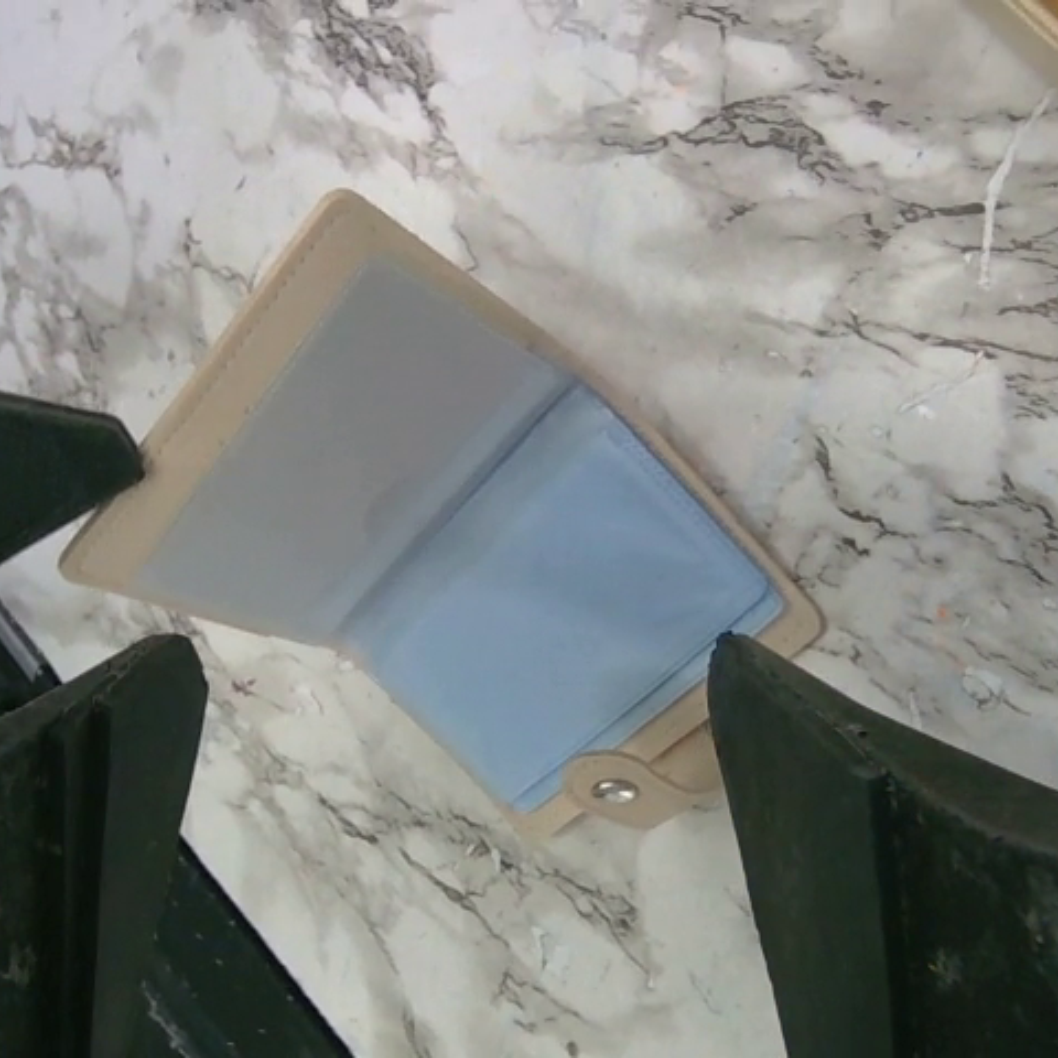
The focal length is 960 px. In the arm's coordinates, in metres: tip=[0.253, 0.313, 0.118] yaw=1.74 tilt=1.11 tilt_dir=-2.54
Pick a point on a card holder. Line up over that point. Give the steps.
Card holder: pixel (411, 505)
Where the gripper would land: (748, 637)
Gap right in the image: about -0.057 m
Gap up in the image: about 0.032 m
Image right, in the arm's axes = (cos(yaw), sin(yaw)) = (cos(1.74), sin(1.74)) = (-0.168, 0.986)
Image up, in the arm's axes = (-sin(yaw), cos(yaw)) = (-0.986, -0.168)
Move = gap right * image right + gap up * image up = -0.057 * (-0.168, 0.986) + 0.032 * (-0.986, -0.168) = (-0.022, -0.062) m
Goal = tip + move = (0.253, 0.313) + (-0.022, -0.062) = (0.231, 0.251) m
Length of the move = sqrt((-0.022)^2 + (-0.062)^2) = 0.066 m
Already lined up (within 0.02 m)? 0.066 >= 0.02, so no
